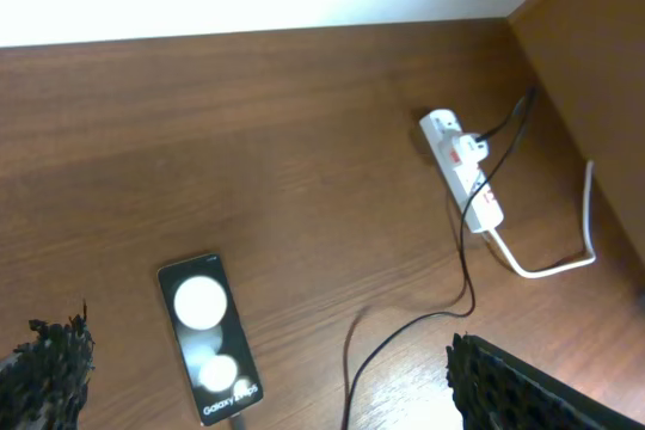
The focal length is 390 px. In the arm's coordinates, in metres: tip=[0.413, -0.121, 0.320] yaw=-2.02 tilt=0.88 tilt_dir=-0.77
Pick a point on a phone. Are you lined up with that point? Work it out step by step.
Phone: pixel (222, 375)
Where the gripper would land if it went straight down: (155, 360)
Gap right in the picture ≈ 0.068 m
Gap up in the picture ≈ -0.014 m
Picture right, in the arm's axes = (cos(yaw), sin(yaw)) = (cos(-2.02), sin(-2.02)) = (-0.434, -0.901)
Picture up, in the arm's axes = (-sin(yaw), cos(yaw)) = (0.901, -0.434)
Move = gap right × picture right + gap up × picture up = 0.068 × (-0.434, -0.901) + (-0.014) × (0.901, -0.434) = (-0.042, -0.055) m
Target = tip + move = (0.413, -0.121) + (-0.042, -0.055) = (0.371, -0.176) m
Length of the move = √((-0.042)² + (-0.055)²) = 0.069 m
Lined up (within 0.02 m)? 0.069 ≥ 0.02, so no
